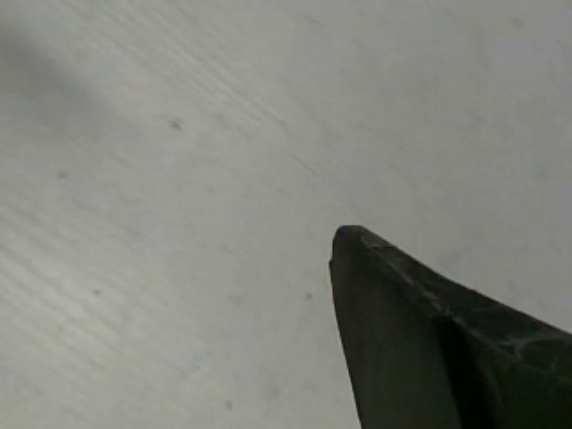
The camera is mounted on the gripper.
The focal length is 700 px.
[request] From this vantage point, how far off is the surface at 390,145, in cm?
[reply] Approximately 28.8 centimetres
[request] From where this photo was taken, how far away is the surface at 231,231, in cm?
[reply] Approximately 26.9 centimetres
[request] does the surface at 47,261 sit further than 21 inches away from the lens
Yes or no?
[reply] No
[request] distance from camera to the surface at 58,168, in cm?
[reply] Approximately 23.0 centimetres
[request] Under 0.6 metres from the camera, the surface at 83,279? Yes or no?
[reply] Yes
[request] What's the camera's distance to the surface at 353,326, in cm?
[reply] Approximately 14.0 centimetres
